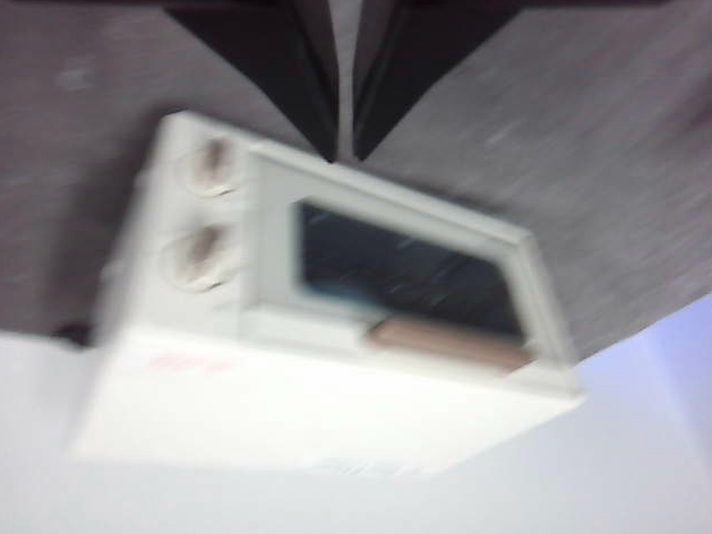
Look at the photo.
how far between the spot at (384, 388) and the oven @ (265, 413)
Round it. approx 3 in
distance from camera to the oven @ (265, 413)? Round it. Somewhere near 14 in.
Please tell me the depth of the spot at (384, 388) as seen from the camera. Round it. It's about 14 in away.
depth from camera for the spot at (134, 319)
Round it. The depth is 10 in.
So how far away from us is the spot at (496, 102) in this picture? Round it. The depth is 17 in.
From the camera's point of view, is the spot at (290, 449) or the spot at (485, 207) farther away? I'd go with the spot at (485, 207).
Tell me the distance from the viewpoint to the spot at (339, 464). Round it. That's 19 in.
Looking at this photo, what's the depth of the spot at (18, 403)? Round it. I'd say 23 in.
